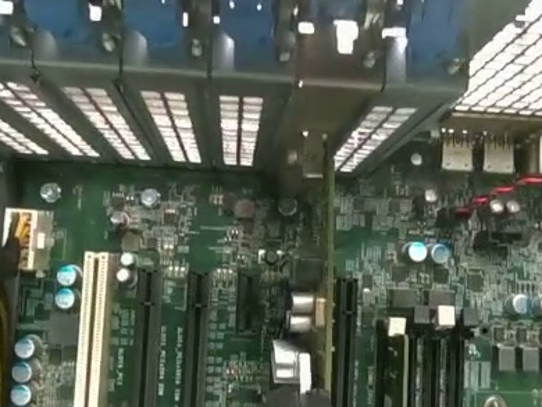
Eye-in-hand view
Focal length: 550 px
Question: Is the camera more than 43cm away from the spot at pixel [95, 170]?
Answer: No

Question: What's the depth of the spot at pixel [171, 195] in this frame?
Answer: 23.5cm

Question: How far back from the lens is the spot at pixel [277, 243]?
Answer: 23.5cm

Question: When you look at this picture and think about how far things are from the camera, which would you say is nearer, the spot at pixel [459, 238] or the spot at pixel [325, 40]?
Answer: The spot at pixel [325, 40]

Question: i need the depth for the spot at pixel [374, 395]
Answer: 22.7cm

Question: From where this photo was taken, how far away is the spot at pixel [63, 213]?
Answer: 23.1cm

